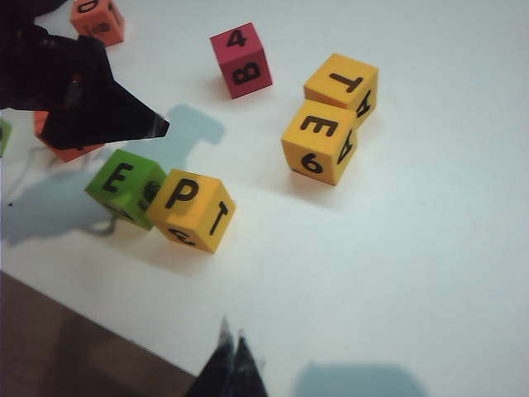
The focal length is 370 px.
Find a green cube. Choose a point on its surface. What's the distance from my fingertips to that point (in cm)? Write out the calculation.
Where the fingertips would meet: pixel (234, 343), depth ≈ 9.6 cm
Green cube: pixel (126, 186), depth ≈ 33.7 cm
Ahead = object depth − fingertip depth = 33.7 − 9.6 = 24.1 cm
Right of the fingertips ≈ -11.9 cm
Down from the fingertips ≈ -4.7 cm
Straight-line distance = √(ahead² + right² + down²) = √(24.1² + (-11.9)² + (-4.7)²) = 27.3 cm
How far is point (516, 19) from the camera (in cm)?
41.0
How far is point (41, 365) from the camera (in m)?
1.09
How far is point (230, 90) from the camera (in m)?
0.43
